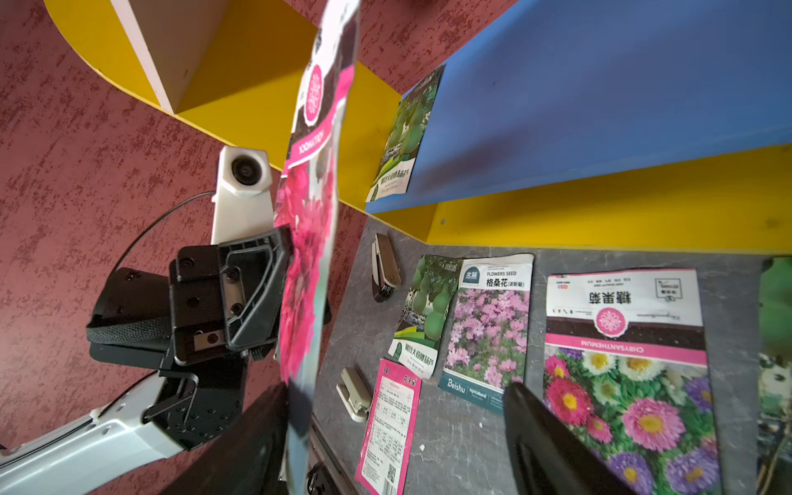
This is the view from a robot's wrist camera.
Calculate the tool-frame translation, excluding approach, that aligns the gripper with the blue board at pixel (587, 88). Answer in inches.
Right by 5.0 inches, up by 3.6 inches
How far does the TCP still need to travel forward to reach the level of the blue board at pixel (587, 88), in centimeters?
14.4 centimeters
